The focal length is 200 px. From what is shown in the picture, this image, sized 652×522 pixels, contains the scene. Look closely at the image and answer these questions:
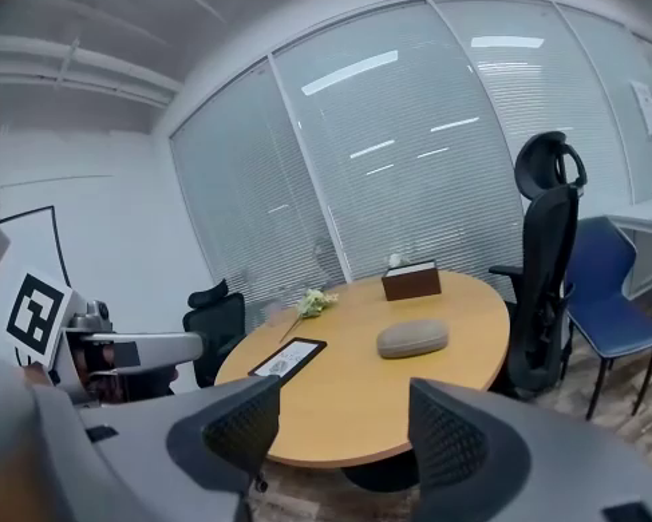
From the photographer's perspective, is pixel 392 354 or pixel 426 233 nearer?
pixel 392 354

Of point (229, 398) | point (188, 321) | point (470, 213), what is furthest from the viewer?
point (188, 321)

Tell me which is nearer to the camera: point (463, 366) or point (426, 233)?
point (463, 366)

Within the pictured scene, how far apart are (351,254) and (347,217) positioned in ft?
0.718

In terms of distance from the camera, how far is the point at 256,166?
1.249 meters

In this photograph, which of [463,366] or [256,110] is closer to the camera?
[463,366]

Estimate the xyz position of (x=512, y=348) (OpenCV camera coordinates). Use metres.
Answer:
(0.548, 0.249, 0.426)

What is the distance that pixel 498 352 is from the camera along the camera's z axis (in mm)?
281

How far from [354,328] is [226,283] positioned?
4.197ft

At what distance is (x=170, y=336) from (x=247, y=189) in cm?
135.5

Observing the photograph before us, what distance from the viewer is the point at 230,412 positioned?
2.14 inches

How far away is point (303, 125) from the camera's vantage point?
110.3 cm

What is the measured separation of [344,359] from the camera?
46.1 cm

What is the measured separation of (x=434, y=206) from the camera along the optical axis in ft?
3.215

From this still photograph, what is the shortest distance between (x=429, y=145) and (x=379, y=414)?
117.3 cm

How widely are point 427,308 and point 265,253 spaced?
1.100m

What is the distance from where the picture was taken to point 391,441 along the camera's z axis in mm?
215

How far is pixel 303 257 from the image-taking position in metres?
1.286

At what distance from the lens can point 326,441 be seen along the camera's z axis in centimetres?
25.1

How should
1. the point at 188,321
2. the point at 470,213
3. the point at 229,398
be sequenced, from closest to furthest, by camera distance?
1. the point at 229,398
2. the point at 470,213
3. the point at 188,321

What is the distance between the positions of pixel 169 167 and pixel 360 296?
1868mm

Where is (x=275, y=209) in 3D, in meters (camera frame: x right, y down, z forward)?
(-0.325, -0.332, 1.275)

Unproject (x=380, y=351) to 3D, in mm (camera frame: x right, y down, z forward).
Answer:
(120, 199, 409)
